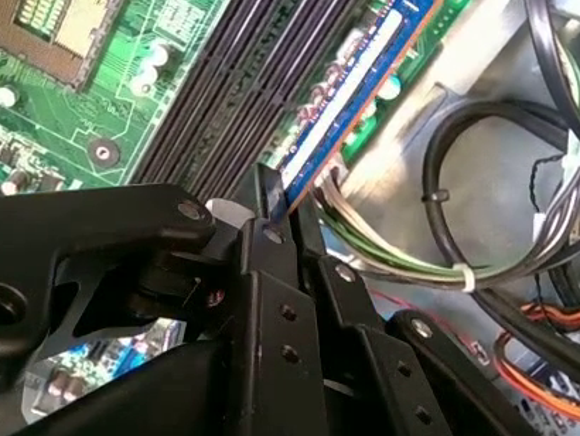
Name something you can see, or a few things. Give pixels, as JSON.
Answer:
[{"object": "ram", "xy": [352, 79]}]

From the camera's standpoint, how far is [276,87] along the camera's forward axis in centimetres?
19.1

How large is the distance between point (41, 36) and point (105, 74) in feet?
0.078

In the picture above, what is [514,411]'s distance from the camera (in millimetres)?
104

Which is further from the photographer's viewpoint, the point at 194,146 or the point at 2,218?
the point at 194,146

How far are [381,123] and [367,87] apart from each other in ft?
0.245

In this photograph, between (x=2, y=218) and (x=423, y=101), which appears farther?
(x=423, y=101)

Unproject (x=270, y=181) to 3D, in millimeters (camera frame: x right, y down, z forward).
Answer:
(-5, -10, 150)

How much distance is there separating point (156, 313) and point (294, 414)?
0.142 feet

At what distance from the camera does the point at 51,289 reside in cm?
7.3

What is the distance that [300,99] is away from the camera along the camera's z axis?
0.194 m

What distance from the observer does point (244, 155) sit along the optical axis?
20.2cm

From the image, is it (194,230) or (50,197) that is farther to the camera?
(194,230)

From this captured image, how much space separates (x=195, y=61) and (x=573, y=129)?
4.65 inches

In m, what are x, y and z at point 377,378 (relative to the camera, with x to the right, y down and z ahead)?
(0.013, 0.025, 0.088)

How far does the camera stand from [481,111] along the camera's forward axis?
0.212 meters

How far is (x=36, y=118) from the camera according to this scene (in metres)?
0.196

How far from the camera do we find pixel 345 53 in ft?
0.611
